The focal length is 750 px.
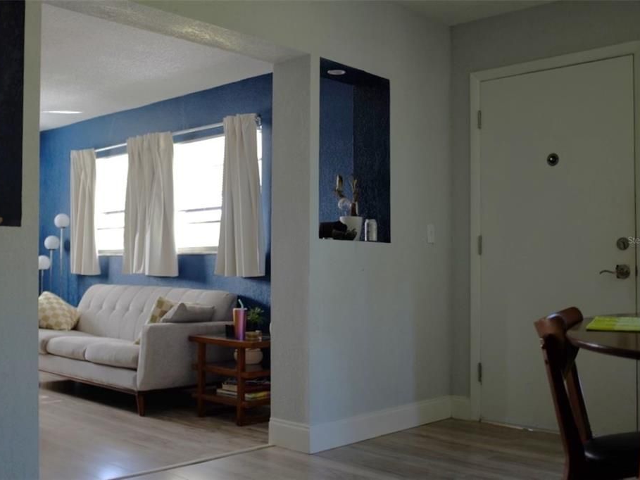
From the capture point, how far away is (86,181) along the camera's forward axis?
751 cm

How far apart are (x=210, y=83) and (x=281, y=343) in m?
2.81

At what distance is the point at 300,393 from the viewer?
12.7ft

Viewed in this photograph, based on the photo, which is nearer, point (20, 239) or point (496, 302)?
point (20, 239)

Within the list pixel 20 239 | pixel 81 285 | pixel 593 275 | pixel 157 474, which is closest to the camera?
pixel 20 239

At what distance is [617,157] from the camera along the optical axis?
4129mm

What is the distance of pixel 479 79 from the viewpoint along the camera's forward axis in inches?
185

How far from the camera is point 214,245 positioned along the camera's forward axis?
6108mm

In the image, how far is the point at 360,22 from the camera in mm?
4192

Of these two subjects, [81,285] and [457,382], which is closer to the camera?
[457,382]

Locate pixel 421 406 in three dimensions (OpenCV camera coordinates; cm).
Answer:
(61, 101, 453)

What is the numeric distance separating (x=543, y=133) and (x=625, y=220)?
0.71 meters

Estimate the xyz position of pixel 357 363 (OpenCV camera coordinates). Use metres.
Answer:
(0.20, 0.68, 4.11)

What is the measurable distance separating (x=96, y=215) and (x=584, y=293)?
493 cm

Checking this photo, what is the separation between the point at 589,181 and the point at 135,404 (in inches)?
136

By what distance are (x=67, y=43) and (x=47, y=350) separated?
249cm

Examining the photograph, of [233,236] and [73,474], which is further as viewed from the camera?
[233,236]

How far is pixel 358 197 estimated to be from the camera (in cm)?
432

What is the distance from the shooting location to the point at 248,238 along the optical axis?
563 cm

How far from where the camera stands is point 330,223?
161 inches

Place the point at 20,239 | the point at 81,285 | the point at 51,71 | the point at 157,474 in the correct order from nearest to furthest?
the point at 20,239
the point at 157,474
the point at 51,71
the point at 81,285

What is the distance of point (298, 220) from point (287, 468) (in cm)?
124

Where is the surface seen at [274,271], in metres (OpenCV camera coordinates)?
(-0.24, 0.17, 4.03)
